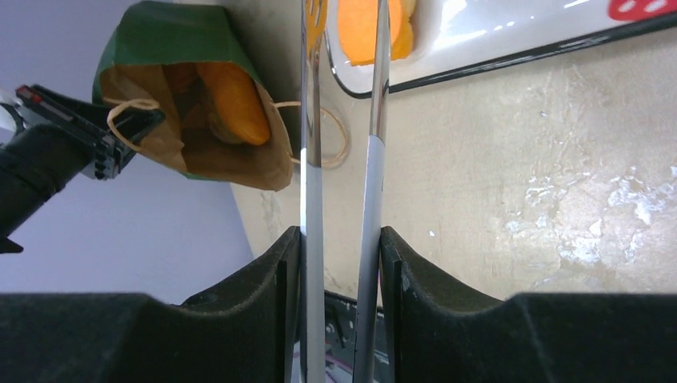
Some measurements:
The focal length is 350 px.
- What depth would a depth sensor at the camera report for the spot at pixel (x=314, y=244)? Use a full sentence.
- From the lens, the spot at pixel (x=314, y=244) is about 13.0 centimetres away.
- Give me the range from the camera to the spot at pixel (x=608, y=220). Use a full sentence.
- Measured from the camera, the spot at pixel (x=608, y=220) is 19.8 centimetres away.
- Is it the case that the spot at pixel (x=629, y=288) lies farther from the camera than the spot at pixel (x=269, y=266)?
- Yes.
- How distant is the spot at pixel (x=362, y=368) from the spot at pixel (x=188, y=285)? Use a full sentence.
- The straight-line distance between the spot at pixel (x=188, y=285) and the spot at pixel (x=362, y=368) is 75.6 centimetres.
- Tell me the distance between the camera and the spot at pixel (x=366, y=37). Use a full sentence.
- In this image, the depth of the spot at pixel (x=366, y=37) is roughly 27.0 centimetres.
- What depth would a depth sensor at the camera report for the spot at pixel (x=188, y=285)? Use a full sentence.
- The camera is separated from the spot at pixel (x=188, y=285) by 77.1 centimetres.
